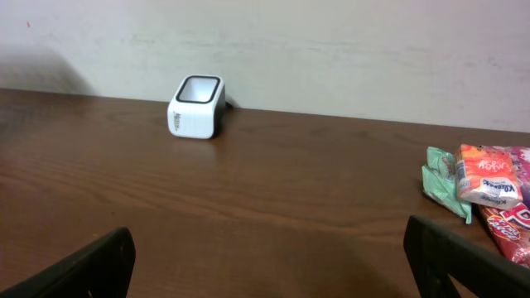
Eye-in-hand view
- the orange pack sideways correction: 26.2 cm right
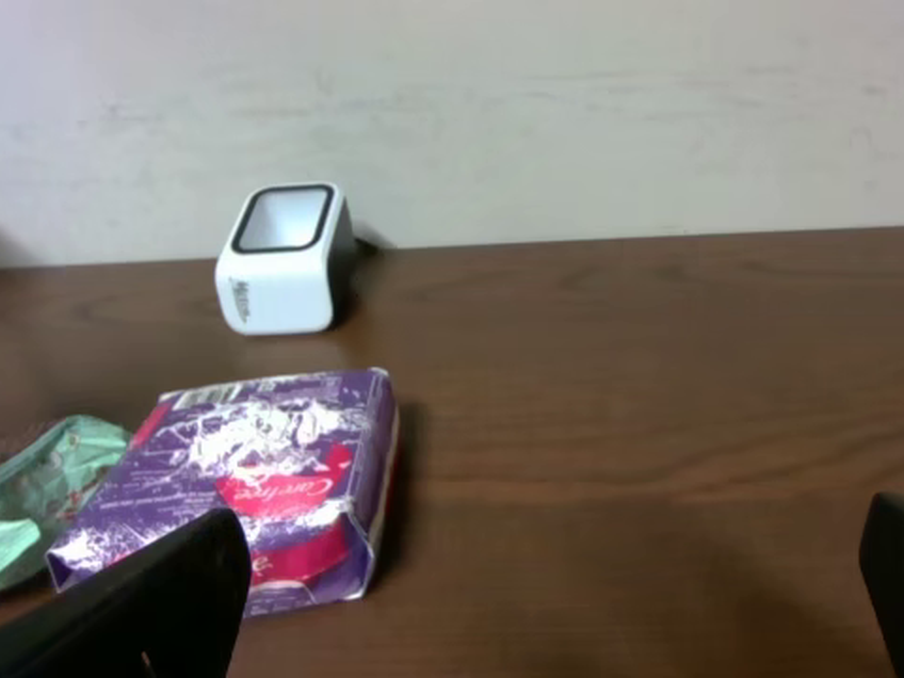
- the pale green packet sideways correction: 24.3 cm left
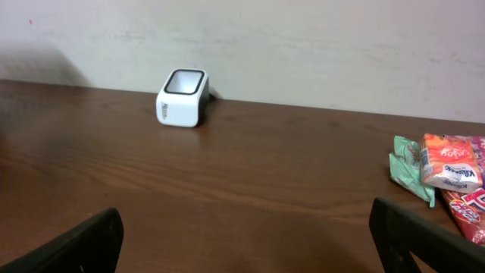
- the orange pack at column 450, row 171 sideways correction: 26.3 cm right
